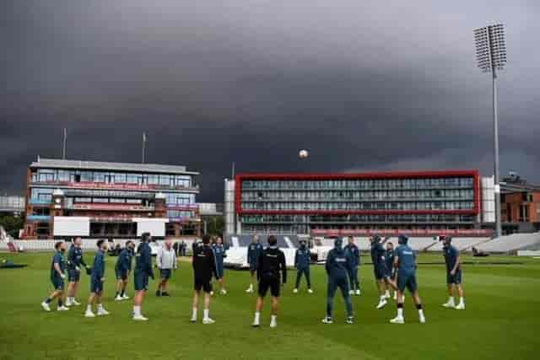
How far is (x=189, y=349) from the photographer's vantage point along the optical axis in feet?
32.7

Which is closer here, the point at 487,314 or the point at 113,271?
the point at 487,314

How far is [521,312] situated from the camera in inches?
601

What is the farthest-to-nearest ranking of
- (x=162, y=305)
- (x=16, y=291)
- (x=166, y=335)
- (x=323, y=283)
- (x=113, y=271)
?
(x=113, y=271), (x=323, y=283), (x=16, y=291), (x=162, y=305), (x=166, y=335)

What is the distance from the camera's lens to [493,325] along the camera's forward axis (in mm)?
12898

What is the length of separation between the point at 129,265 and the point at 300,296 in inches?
266

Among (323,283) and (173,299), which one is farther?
(323,283)

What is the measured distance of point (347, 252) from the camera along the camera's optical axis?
18.4 meters

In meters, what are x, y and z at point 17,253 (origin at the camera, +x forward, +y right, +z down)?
(69.25, -35.42, 10.29)

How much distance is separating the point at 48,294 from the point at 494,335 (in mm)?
16420

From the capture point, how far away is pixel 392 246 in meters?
17.2

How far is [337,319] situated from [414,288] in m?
2.27

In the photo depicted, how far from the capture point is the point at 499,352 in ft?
32.3

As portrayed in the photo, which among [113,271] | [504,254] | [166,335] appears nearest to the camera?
[166,335]

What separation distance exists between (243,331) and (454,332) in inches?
201

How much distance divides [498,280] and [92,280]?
22.1 metres

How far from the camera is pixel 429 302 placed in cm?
1783

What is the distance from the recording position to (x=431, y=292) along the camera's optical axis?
20938mm

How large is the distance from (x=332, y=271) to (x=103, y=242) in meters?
7.13

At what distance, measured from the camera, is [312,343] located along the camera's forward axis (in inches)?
416

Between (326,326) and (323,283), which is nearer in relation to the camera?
(326,326)

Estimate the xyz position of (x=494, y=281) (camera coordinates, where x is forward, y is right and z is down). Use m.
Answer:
(26.83, 12.16, 5.50)

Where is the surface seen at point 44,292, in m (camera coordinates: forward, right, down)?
(20.45, -9.34, 4.68)
